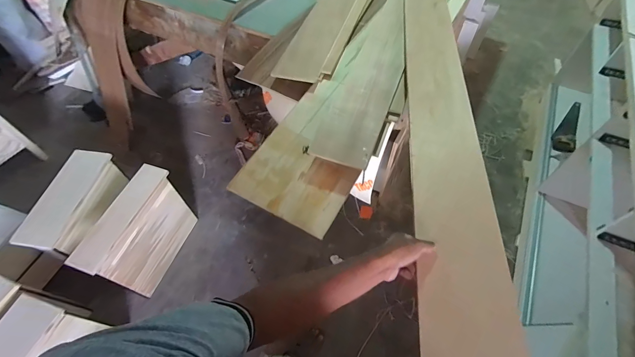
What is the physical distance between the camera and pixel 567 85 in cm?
211.9

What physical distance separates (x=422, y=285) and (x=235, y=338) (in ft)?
1.140

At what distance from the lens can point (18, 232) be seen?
1.289m

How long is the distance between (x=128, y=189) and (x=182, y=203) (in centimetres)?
29.3

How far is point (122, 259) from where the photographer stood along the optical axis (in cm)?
133.2

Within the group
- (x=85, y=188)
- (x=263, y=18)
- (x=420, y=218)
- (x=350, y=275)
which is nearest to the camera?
(x=350, y=275)

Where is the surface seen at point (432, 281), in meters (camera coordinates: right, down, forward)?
(0.209, 0.187, 0.554)

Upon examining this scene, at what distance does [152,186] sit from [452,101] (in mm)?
1272

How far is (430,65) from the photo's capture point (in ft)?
3.194

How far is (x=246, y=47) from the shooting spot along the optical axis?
149.9cm

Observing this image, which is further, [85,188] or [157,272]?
[157,272]

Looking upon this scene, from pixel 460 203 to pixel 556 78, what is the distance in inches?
87.09

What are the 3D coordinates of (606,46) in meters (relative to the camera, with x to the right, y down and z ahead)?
(1.586, -0.723, 1.670)

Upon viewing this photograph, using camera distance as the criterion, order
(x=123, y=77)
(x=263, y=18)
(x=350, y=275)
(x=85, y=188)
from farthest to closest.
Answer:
1. (x=123, y=77)
2. (x=263, y=18)
3. (x=85, y=188)
4. (x=350, y=275)

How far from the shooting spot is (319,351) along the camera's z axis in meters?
1.418

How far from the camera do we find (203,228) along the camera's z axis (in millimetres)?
1759

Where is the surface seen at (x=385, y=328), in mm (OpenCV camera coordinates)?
(332, 725, 1471)

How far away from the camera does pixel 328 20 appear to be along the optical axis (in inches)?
50.26

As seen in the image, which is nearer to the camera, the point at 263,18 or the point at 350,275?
the point at 350,275

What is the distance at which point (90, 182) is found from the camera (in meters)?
1.461

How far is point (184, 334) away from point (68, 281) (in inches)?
71.40

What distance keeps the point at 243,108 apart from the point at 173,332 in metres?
2.287

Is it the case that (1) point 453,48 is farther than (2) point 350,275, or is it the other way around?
(1) point 453,48
